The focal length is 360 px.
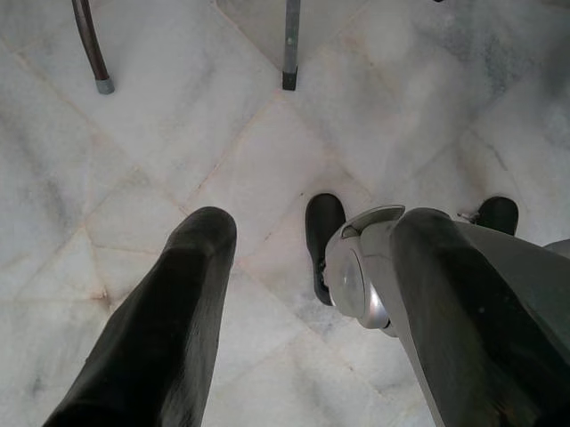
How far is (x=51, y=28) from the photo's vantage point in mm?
590

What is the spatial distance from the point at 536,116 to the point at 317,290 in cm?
49.1

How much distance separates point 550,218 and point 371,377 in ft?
1.43

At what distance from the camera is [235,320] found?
649 millimetres

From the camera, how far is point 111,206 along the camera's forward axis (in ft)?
2.05

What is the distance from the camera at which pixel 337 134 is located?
2.026 feet

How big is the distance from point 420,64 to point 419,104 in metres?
0.07

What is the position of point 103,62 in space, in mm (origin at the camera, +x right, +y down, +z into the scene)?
(-290, -243, 565)

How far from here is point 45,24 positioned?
1.933 ft

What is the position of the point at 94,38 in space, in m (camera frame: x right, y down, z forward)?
(-0.284, -0.263, 0.527)

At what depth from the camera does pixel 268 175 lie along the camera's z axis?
2.043 ft

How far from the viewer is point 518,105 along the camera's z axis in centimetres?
61.7

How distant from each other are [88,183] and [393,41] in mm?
580

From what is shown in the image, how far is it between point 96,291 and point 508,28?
0.86 metres

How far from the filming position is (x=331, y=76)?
1.994 feet

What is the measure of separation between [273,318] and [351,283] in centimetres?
37.3

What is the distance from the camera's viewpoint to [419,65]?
60.8 centimetres

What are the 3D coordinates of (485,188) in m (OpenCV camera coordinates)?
(0.357, -0.047, 0.632)
